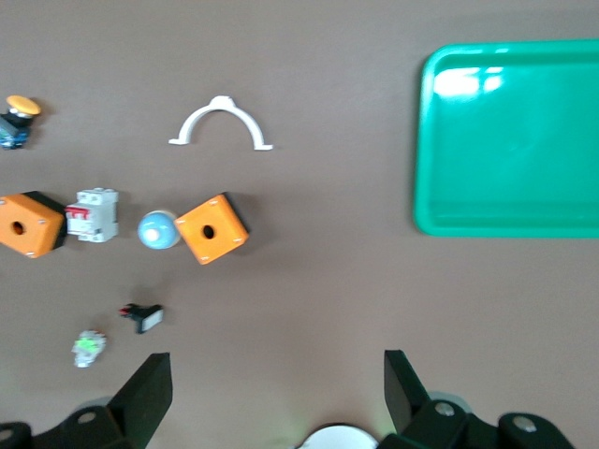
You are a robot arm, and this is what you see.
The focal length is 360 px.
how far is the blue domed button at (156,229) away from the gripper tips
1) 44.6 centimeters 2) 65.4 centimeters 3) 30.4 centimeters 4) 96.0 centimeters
1
